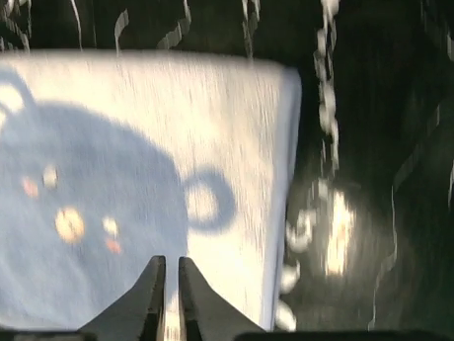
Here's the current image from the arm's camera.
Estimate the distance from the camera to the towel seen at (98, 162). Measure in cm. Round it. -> 25 cm
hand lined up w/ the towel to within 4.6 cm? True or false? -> False
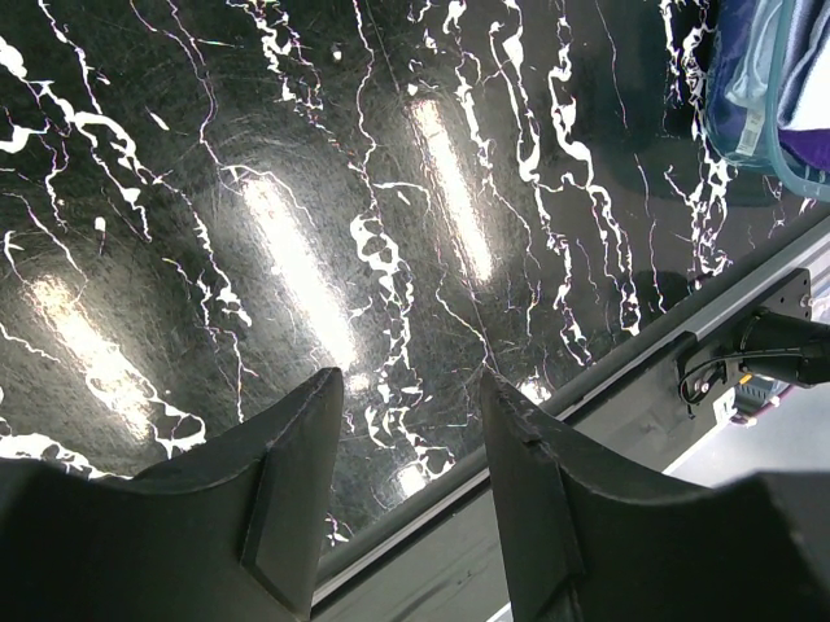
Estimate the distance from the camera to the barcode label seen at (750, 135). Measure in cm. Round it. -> 38 cm
